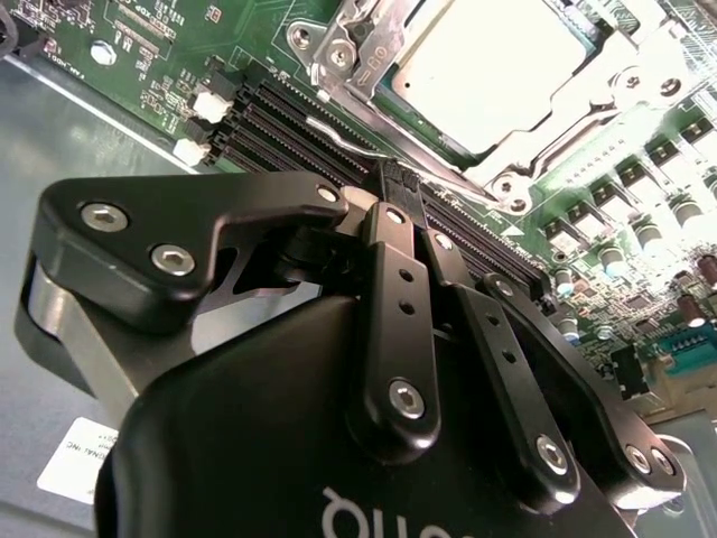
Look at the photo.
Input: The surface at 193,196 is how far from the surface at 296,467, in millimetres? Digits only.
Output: 57
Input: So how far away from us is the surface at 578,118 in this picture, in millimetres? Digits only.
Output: 135
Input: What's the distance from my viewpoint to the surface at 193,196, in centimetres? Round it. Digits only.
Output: 9
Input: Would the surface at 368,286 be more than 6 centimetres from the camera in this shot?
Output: yes
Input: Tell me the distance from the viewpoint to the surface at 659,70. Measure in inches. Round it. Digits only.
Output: 5
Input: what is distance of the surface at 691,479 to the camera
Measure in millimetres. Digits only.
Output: 174
